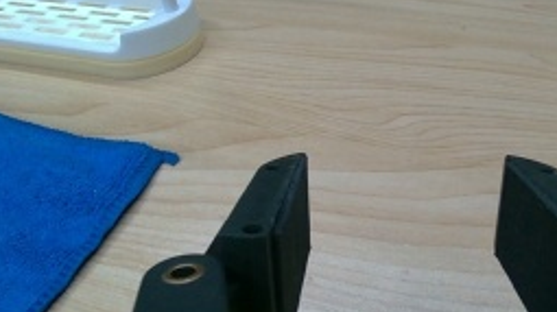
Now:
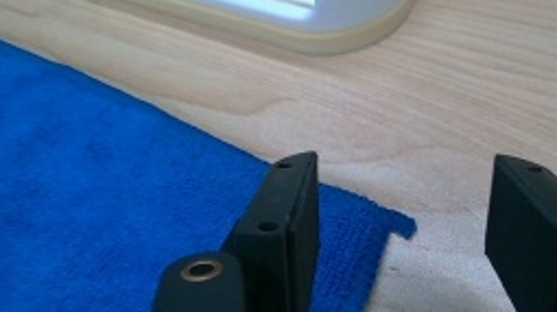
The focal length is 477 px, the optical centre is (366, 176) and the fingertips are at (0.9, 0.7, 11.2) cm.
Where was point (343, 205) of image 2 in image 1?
[129, 150]
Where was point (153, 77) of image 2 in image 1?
[2, 100]
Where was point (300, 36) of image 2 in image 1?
[114, 65]
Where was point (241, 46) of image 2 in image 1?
[73, 78]
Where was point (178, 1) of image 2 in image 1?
[23, 51]
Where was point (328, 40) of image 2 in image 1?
[135, 66]
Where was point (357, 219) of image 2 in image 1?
[137, 155]
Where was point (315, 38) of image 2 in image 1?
[125, 65]
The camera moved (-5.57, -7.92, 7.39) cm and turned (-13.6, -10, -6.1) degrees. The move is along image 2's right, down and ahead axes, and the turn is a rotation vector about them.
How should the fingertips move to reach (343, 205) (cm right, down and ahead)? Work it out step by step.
Same point in image 1: (129, 150)
Lens distortion: small
Corrected for the turn = (129, 150) rotated by (13.6, 10, 6.1) degrees = (227, 18)
Shift in y = 18 - 205 = -187 px
Pixels from centre = 18 - 176 = -158 px
Depth = (focal length * move down - pixels from centre * move ahead) / shift = (477 * (-7.92) - (-158) * 7.39) / (-187) = (-3777.84 - (-1167.62)) / (-187) = -2610.22 / (-187) = 14.0 cm
Right of the camera = (x - centre x) * depth / focal length = (343 - 366) * 14.0 / 477 = -0.7 cm
Down from the camera = (y - centre y) * depth / focal length = (205 - 176) * 14.0 / 477 = 0.9 cm
Offset = (right, down, depth) - fingertips = (-0.7, 0.9, 14.0) - (0.9, 0.7, 11.2) = (-1.6, 0.2, 2.8) cm
Would the fingertips close on that exact spot? no
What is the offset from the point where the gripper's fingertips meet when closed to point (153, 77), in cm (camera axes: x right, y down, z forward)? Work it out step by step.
Same point in image 1: (2, 100)
Lens distortion: small
Corrected for the turn = (2, 100) rotated by (13.6, 10, 6.1) degrees = (114, -41)
Shift in y = -41 - 77 = -118 px
Pixels from centre = -41 - 176 = -217 px
Depth = (focal length * move down - pixels from centre * move ahead) / shift = (477 * (-7.92) - (-217) * 7.39) / (-118) = (-3777.84 - (-1603.63)) / (-118) = -2174.21 / (-118) = 18.4 cm
Right of the camera = (x - centre x) * depth / focal length = (153 - 366) * 18.4 / 477 = -8.2 cm
Down from the camera = (y - centre y) * depth / focal length = (77 - 176) * 18.4 / 477 = -3.8 cm
Offset = (right, down, depth) - fingertips = (-8.2, -3.8, 18.4) - (0.9, 0.7, 11.2) = (-9.1, -4.5, 7.2) cm
Would the fingertips close on that exact spot? no
